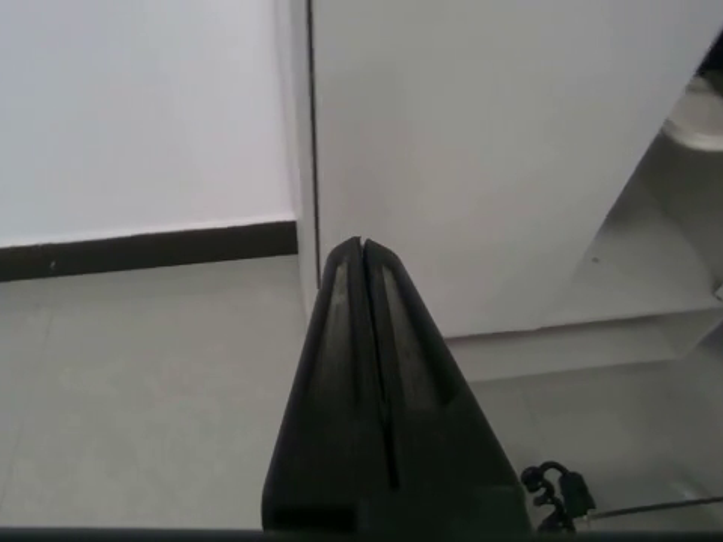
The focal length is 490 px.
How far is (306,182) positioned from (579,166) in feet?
0.625

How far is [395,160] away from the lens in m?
0.322

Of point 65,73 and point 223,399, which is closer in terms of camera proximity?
point 65,73

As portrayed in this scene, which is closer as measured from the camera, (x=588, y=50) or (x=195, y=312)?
(x=588, y=50)

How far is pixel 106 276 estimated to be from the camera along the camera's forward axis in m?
0.679

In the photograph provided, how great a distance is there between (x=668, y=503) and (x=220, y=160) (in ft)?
2.120

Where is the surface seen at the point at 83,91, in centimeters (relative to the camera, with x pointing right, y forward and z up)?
(-29.5, 49.7, 19.1)

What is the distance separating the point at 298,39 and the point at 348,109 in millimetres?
49

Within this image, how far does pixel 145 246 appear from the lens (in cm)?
65.5

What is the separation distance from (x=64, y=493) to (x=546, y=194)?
571mm

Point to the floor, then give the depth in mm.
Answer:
(68,393), 578 mm

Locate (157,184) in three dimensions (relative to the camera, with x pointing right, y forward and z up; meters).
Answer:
(-0.256, 0.597, 0.109)

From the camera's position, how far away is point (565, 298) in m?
0.560

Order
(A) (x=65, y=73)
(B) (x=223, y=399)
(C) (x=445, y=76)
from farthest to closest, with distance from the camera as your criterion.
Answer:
(B) (x=223, y=399)
(A) (x=65, y=73)
(C) (x=445, y=76)

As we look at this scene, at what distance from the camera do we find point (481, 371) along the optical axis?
630 millimetres

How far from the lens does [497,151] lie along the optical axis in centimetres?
33.2

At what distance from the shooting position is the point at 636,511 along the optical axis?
0.561 meters

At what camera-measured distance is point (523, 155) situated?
338mm
